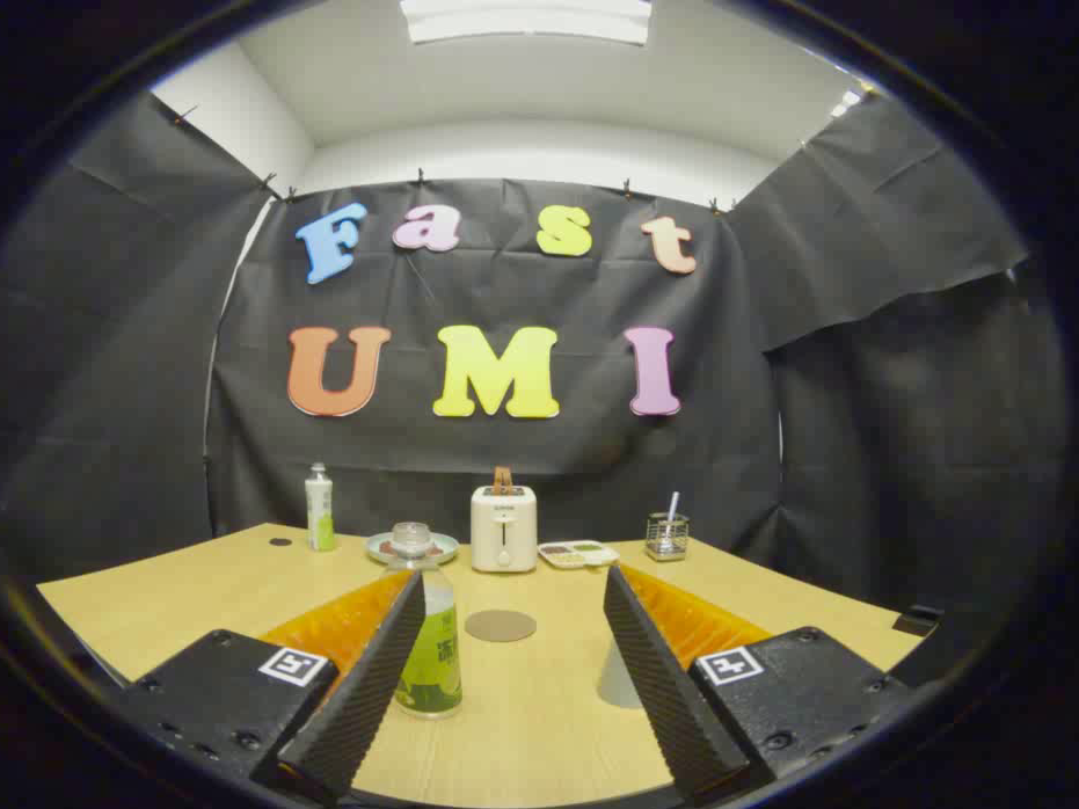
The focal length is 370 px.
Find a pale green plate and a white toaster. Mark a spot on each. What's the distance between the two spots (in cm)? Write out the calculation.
Pale green plate: pixel (445, 545), depth ≈ 74.1 cm
White toaster: pixel (503, 527), depth ≈ 63.8 cm
Difference across the image ≈ 15.2 cm
Depth difference = 74.1 - 63.8 = 10.3 cm
Straight-line distance = √(difference across the image² + depth difference²) = √(15.2² + 10.3²) = 18.4 cm
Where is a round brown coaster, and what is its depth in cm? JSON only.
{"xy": [500, 626], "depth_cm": 40.5}
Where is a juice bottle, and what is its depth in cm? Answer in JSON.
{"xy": [431, 643], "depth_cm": 19.8}
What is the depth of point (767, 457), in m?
0.950
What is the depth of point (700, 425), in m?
1.022
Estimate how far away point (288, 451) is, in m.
0.862
